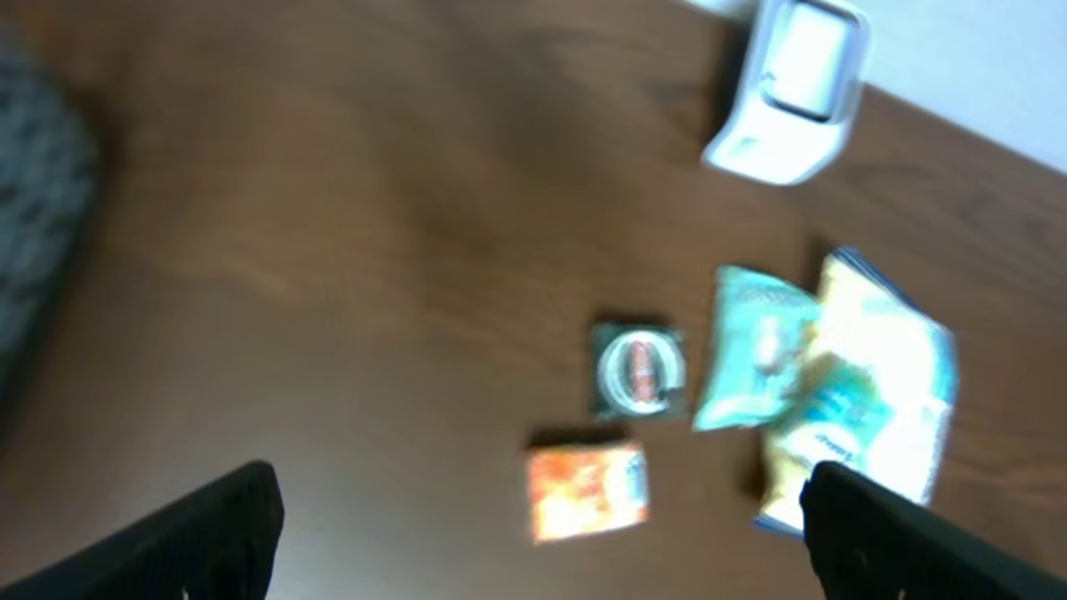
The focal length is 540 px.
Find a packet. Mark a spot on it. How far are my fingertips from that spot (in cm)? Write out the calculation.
Where the fingertips would meet: pixel (531, 493), depth ≈ 9.5 cm
Packet: pixel (764, 309), depth ≈ 39.4 cm
Ahead = object depth - fingertip depth = 39.4 - 9.5 = 29.9 cm
Right of the fingertips ≈ 16.7 cm
Down from the fingertips ≈ -2.8 cm
Distance = sqrt(ahead^2 + right^2 + down^2) = sqrt(29.9^2 + 16.7^2 + (-2.8)^2) = 34.4 cm
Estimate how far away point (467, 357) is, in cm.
36.4
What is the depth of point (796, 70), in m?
0.398
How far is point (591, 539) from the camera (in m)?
0.363
